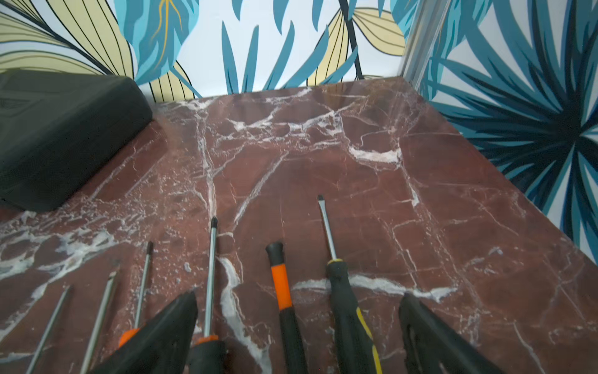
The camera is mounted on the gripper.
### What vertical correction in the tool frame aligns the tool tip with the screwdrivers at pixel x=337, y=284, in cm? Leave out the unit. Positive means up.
-4.4

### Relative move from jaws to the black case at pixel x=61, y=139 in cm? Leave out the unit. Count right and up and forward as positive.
(-25.4, +2.7, +15.8)

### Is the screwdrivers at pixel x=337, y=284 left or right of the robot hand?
right

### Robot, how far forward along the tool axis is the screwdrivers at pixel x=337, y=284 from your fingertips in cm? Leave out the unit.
4.7

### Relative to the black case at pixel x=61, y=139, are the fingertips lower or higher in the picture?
lower

